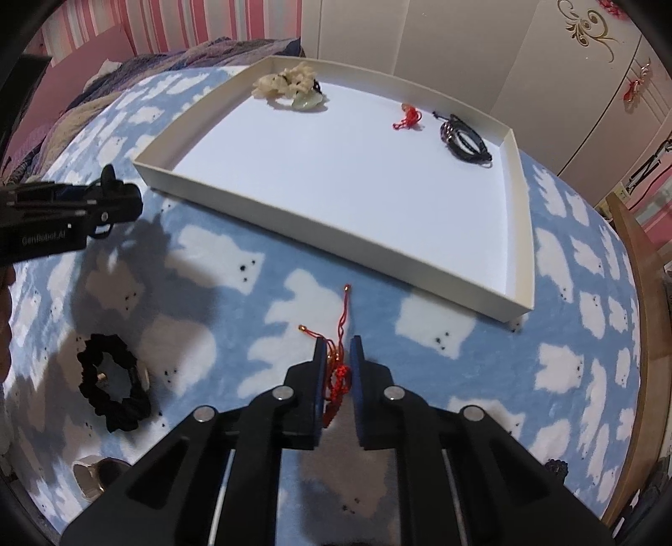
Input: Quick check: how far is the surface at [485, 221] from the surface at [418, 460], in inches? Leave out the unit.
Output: 8.3
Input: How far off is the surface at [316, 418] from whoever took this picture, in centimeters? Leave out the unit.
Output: 6.7
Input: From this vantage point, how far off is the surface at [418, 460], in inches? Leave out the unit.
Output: 1.8
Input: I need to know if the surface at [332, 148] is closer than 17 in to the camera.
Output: yep
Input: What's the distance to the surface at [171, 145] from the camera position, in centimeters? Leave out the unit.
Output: 18.9
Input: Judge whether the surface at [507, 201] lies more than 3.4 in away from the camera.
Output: yep
